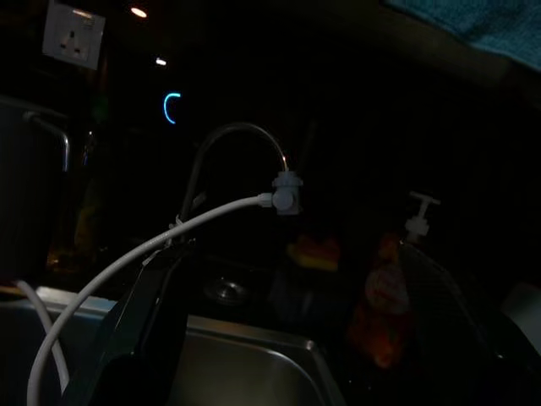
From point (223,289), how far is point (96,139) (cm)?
Around 31.5 centimeters

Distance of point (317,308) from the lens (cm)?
Around 58.2 centimeters

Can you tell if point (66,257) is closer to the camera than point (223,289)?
Yes

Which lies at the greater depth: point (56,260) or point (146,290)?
Point (56,260)

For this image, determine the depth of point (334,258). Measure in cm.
Around 56.6 centimeters

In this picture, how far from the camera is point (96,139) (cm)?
Around 50.1 centimeters

